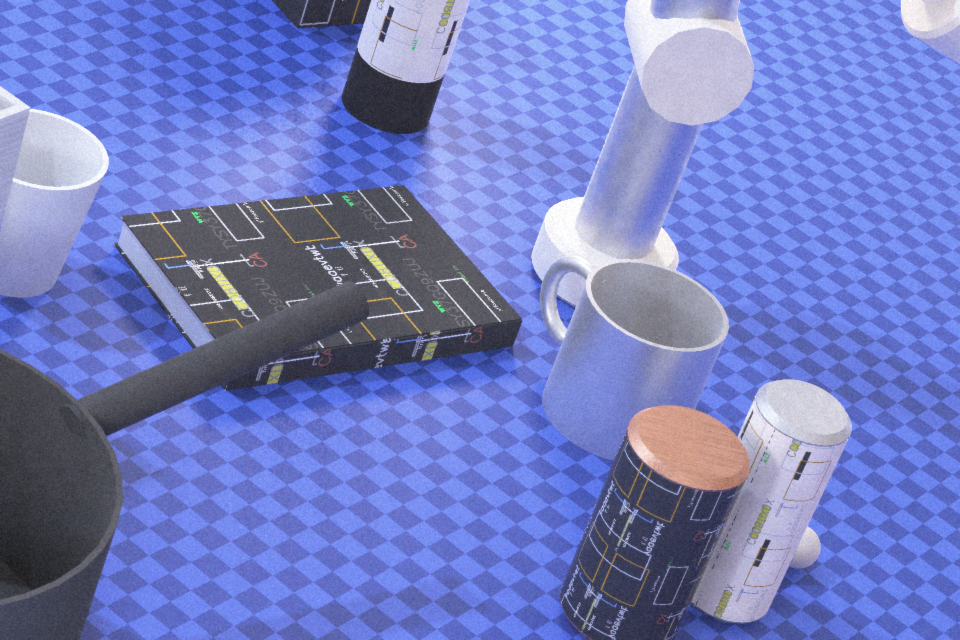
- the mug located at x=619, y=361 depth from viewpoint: 1.6 m
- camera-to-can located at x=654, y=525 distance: 1.4 m
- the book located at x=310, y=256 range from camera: 1.7 m
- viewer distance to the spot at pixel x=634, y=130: 1.7 m
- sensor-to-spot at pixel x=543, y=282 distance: 1.7 m
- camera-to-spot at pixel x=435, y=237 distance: 1.7 m
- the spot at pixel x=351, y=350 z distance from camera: 1.6 m
